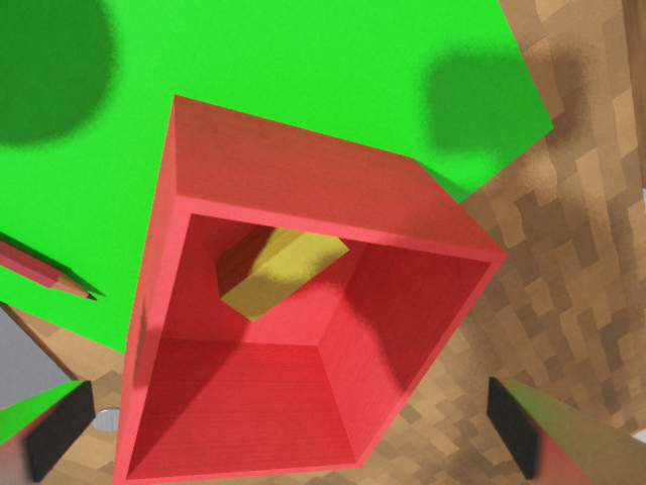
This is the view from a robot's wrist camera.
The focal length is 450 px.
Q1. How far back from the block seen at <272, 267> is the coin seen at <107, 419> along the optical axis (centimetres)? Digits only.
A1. 7.3

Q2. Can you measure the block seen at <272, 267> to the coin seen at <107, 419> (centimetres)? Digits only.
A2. 16.0

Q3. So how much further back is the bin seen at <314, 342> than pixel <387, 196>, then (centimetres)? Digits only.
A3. 11.1

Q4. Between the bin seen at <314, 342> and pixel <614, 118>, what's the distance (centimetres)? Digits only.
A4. 20.7

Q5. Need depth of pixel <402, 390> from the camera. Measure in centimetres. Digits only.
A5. 19.3

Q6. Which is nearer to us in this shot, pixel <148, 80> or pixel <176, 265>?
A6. pixel <176, 265>

